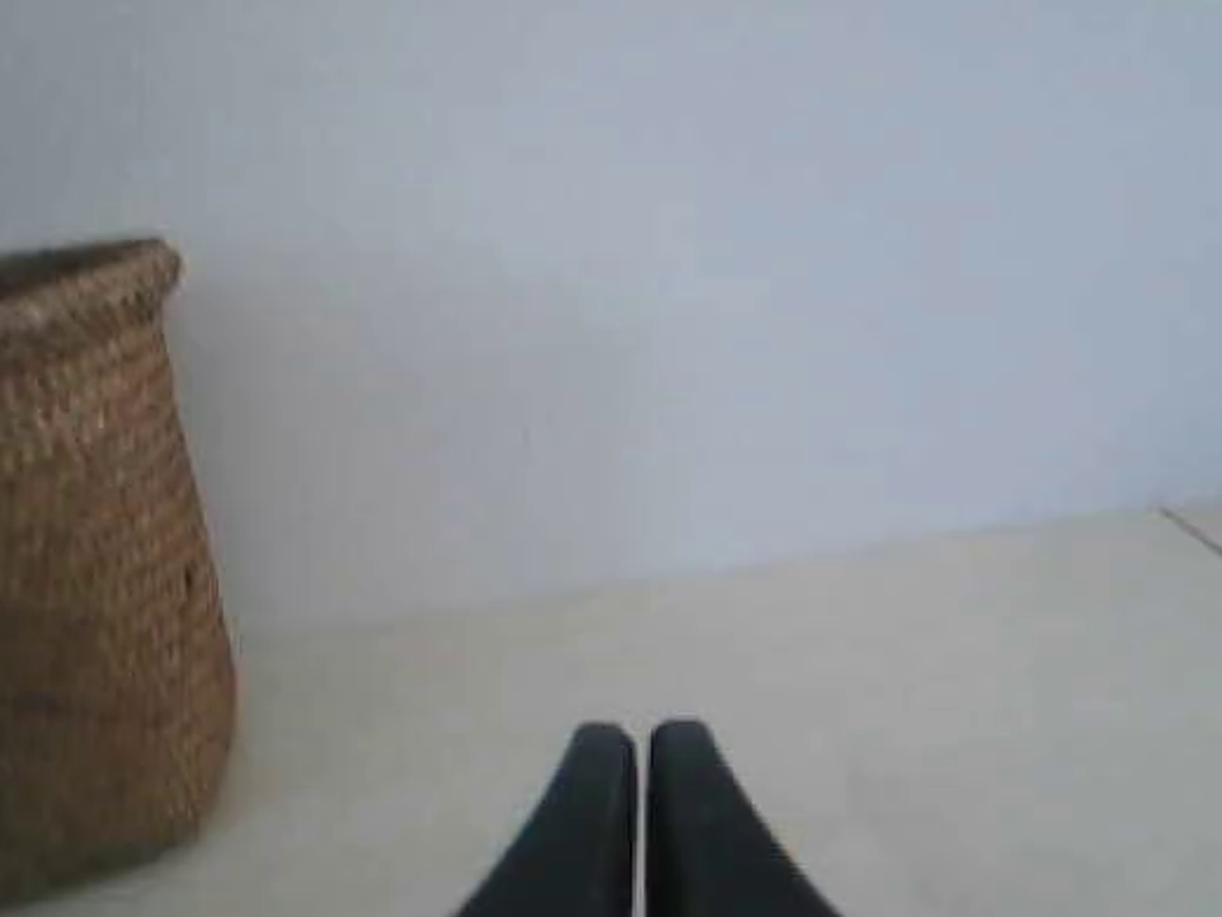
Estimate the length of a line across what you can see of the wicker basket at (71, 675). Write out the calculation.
Actual size ~ 29.6 cm
Edges: (70, 248), (70, 882)
Size in the image = 882 - 248 = 634 px
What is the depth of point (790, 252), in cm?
62.5
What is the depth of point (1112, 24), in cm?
59.4
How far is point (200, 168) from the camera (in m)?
0.577
